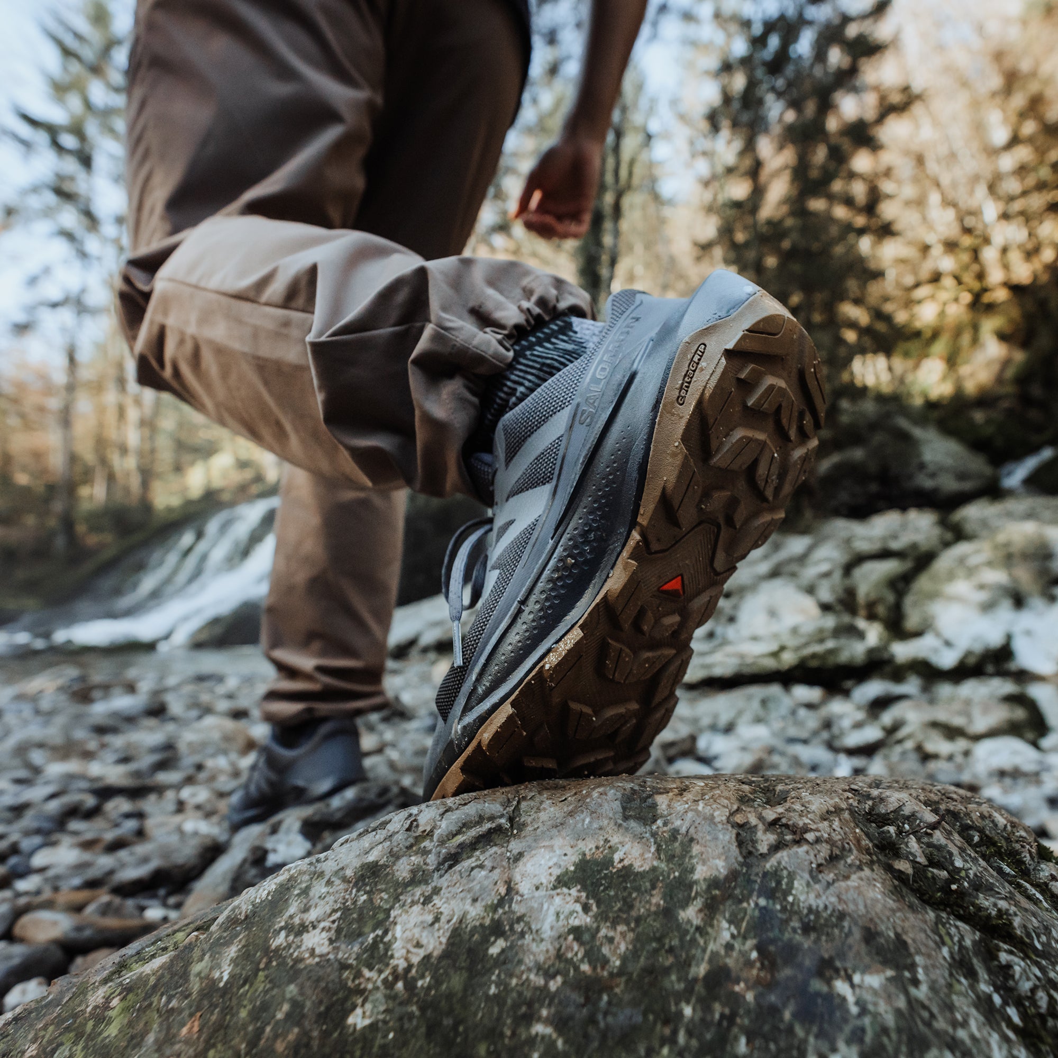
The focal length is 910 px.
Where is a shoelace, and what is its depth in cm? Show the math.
Location: (463, 574)
Edge pixels: (453, 664), (475, 518)
Span in pixels = sqrt((475 - 453)^2 + (664 - 518)^2) = 148 px
Real span: about 7.7 cm
Depth = focal length * real span / span in pixels = 910 * 7.7 / 148 = 47.3 cm
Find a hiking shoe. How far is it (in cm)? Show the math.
Location: (619, 533)
Edge pixels: (449, 795), (758, 288)
Span in pixels = sqrt((758 - 449)^2 + (795 - 288)^2) = 594 px
Real span: about 26.6 cm
Depth = focal length * real span / span in pixels = 910 * 26.6 / 594 = 40.8 cm
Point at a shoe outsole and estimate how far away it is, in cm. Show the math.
Location: (665, 554)
Edge pixels: (534, 778), (796, 326)
Span in pixels = sqrt((796 - 534)^2 + (778 - 326)^2) = 522 px
Real span: about 23.2 cm
Depth = focal length * real span / span in pixels = 910 * 23.2 / 522 = 40.4 cm
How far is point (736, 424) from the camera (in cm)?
38.8
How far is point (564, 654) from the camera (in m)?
0.393
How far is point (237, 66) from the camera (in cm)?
50.4
